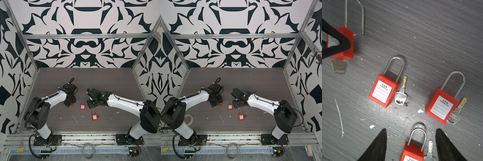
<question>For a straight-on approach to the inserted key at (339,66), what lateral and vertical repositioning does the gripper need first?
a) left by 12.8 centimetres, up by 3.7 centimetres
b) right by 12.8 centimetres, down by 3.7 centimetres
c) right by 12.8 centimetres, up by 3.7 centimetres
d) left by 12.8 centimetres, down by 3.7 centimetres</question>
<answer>a</answer>
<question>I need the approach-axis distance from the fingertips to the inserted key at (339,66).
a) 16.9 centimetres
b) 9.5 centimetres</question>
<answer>b</answer>
